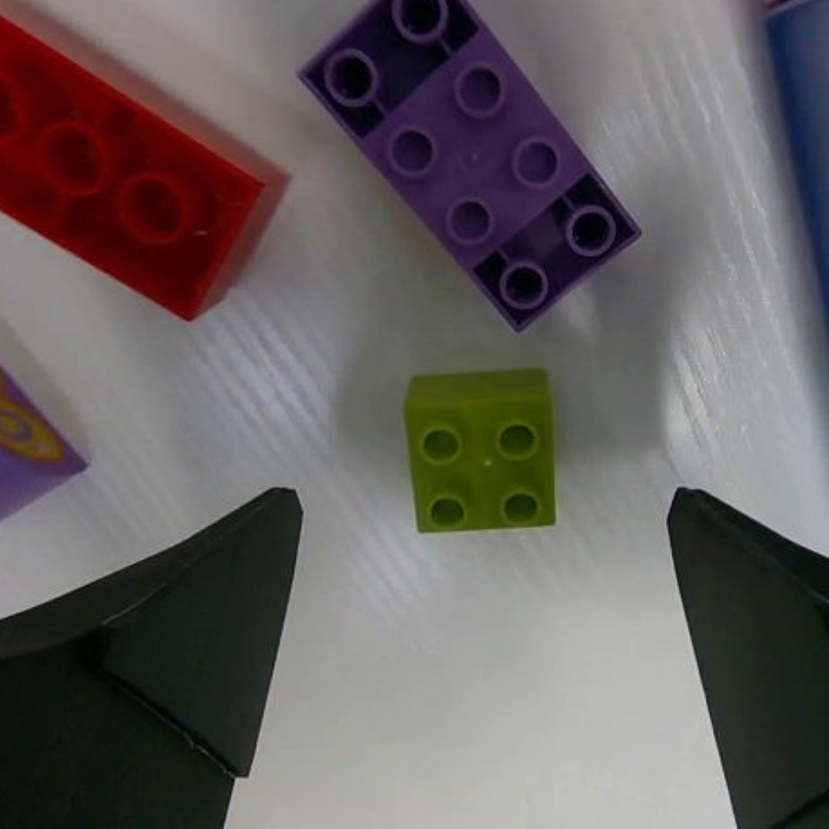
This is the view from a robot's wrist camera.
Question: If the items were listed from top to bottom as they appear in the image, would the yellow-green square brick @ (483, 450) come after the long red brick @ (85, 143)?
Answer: yes

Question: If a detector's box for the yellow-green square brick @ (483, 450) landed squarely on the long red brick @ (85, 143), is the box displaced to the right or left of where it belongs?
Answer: left

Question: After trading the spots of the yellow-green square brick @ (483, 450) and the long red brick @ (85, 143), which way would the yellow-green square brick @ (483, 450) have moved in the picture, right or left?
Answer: left

